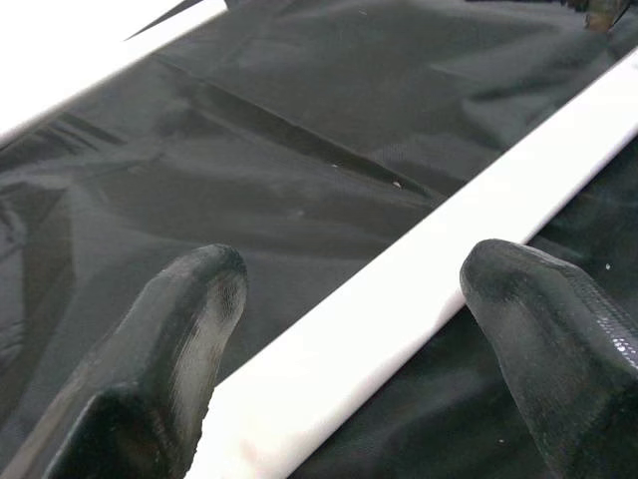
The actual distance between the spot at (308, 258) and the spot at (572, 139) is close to 0.125 m.
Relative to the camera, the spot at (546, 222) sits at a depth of 0.157 m.
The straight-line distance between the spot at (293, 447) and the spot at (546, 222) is 0.122 m.
